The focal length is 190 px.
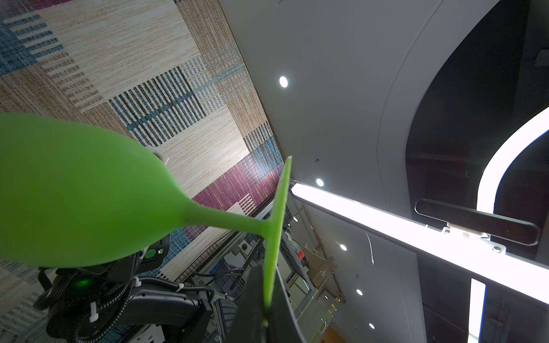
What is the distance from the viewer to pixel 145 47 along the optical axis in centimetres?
54.2

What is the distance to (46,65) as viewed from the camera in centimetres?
44.9

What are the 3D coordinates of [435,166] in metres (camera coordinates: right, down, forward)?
(1.582, 0.003, 1.763)

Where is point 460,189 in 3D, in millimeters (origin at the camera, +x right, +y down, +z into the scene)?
(1804, 199, 1757)

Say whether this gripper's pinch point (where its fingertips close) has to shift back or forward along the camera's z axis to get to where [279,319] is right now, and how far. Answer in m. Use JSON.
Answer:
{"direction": "back", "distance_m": 0.026}

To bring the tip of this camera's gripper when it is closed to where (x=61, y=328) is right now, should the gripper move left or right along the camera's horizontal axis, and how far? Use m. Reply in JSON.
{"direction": "left", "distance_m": 0.246}

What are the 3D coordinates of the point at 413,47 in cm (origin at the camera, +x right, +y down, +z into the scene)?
(93.5, -69.3, 119.8)

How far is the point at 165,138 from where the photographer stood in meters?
0.608

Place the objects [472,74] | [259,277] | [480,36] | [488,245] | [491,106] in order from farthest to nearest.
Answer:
[491,106], [472,74], [480,36], [488,245], [259,277]

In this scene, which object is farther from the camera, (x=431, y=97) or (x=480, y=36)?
(x=431, y=97)

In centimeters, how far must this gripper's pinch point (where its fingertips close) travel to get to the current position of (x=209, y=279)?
72.9

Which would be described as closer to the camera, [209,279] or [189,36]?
[189,36]

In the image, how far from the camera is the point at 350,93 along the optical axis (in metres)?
1.685

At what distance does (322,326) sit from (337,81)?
1.909 m

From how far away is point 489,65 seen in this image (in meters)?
1.205

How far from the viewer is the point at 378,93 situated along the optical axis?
1.511 m

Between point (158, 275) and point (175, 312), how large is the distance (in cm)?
36.2

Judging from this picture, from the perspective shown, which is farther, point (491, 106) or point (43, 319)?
point (491, 106)

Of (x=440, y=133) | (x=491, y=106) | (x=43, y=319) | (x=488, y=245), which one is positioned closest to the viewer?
(x=488, y=245)

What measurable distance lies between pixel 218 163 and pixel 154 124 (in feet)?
0.781

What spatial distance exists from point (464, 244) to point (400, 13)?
51.35 inches

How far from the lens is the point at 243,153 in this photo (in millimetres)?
770

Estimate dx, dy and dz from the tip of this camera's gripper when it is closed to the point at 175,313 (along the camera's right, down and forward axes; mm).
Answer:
(-172, 222, 286)

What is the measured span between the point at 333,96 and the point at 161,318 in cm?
191.4

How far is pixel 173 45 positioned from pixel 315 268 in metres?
3.462

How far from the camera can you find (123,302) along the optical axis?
0.291m

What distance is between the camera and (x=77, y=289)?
24.9 centimetres
